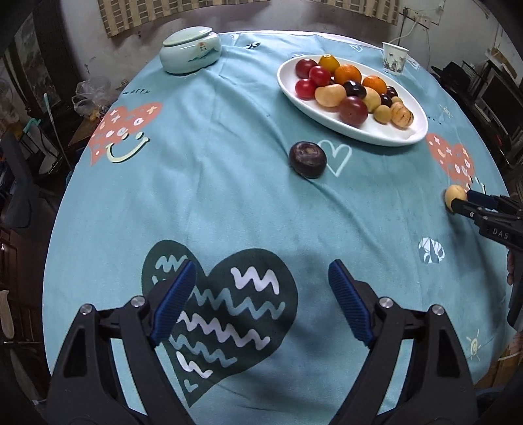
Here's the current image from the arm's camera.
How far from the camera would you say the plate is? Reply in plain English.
Close to 7.5 inches.
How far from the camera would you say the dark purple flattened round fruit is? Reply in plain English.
Close to 7.7 inches.
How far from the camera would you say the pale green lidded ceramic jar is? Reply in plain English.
Close to 11.0 inches.
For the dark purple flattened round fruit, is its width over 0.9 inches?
yes
